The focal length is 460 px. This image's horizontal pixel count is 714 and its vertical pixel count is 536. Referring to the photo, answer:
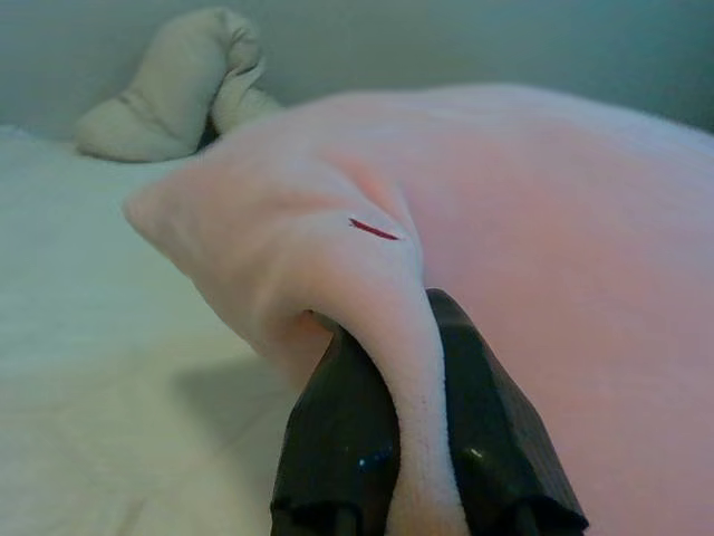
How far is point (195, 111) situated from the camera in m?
0.932

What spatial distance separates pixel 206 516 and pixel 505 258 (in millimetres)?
247

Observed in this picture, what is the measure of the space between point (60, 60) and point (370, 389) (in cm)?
119.8

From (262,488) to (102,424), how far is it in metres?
0.129

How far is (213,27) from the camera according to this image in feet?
2.941

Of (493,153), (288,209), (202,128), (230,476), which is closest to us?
(288,209)

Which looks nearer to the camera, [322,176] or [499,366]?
[499,366]

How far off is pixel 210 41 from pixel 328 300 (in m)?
0.990

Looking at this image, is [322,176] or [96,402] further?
[96,402]

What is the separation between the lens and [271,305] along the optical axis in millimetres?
100

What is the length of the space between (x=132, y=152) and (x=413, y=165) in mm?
894

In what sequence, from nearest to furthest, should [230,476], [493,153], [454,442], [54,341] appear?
[454,442] < [493,153] < [230,476] < [54,341]

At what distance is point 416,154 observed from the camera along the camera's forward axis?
0.473 ft

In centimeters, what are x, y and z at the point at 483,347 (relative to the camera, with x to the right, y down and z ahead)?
(1.8, 1.1, 6.7)

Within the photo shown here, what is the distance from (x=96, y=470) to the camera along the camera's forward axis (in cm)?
29.1

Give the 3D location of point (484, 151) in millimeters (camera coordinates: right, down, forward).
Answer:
(41, -40, 152)

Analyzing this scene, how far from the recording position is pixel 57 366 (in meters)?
0.372

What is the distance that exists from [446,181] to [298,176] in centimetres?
4.5

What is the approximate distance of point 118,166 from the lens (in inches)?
34.10

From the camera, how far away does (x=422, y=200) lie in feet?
0.437

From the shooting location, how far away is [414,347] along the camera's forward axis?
0.203ft

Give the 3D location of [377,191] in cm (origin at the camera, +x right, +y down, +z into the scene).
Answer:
(0.4, -2.1, 12.2)

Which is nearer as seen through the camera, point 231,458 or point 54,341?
point 231,458
